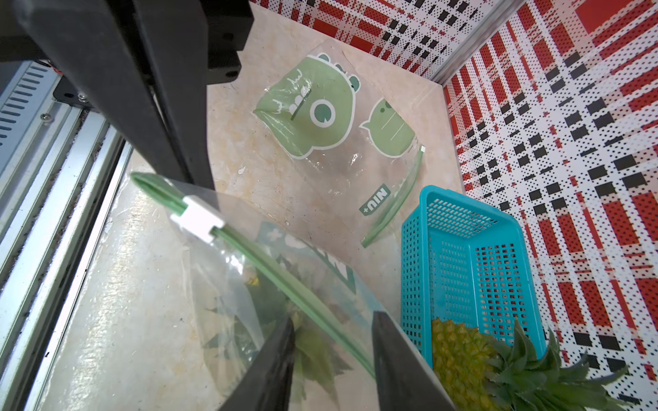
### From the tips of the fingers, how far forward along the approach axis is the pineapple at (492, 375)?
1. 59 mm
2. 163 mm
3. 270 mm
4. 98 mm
4

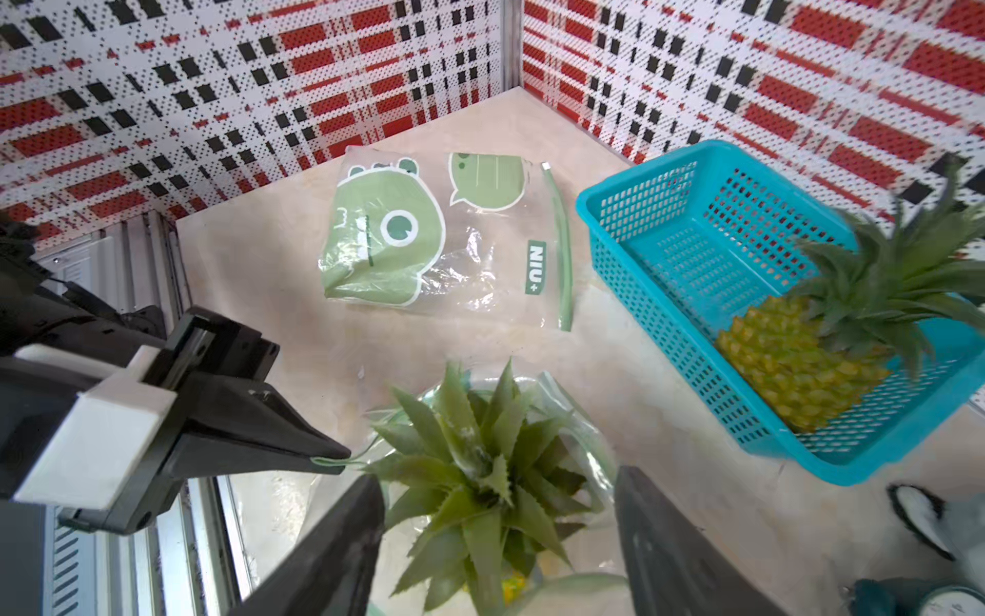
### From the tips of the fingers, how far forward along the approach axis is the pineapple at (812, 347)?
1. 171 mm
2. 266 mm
1

